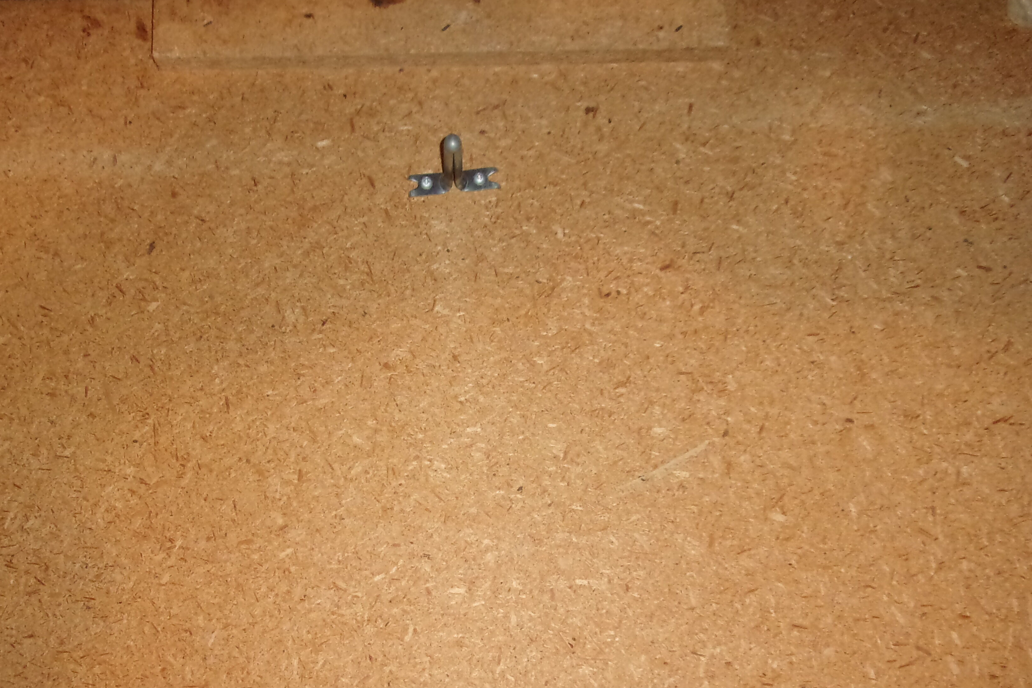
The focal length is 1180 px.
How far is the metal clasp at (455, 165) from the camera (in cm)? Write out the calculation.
Edge pixels: (408, 178), (498, 170)
Actual size ≈ 3.4 cm
Size in pixels = √((498 - 408)² + (178 - 170)²) = 90 px
Depth = focal length × actual size / size in pixels = 1180 × 3.4 / 90 = 44.6 cm
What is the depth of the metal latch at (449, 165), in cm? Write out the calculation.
Edge pixels: (408, 178), (497, 169)
Actual size ≈ 3.4 cm
Size in pixels = √((497 - 408)² + (178 - 169)²) = 89 px
Depth = focal length × actual size / size in pixels = 1180 × 3.4 / 89 = 45.1 cm
